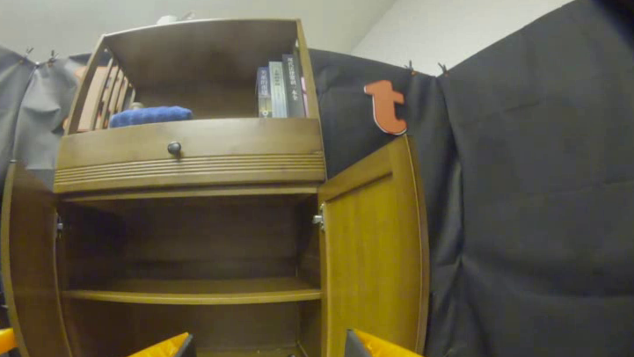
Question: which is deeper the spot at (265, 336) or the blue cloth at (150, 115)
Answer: The spot at (265, 336)

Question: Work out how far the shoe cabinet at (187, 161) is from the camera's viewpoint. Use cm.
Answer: Approx. 48.0 cm

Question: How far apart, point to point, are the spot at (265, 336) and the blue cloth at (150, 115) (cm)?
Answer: Approx. 78.4 cm

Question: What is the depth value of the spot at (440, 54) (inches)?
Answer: Approx. 56.1 in

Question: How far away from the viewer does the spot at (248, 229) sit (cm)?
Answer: Approx. 81.2 cm

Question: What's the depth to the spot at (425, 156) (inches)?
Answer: Approx. 44.5 in

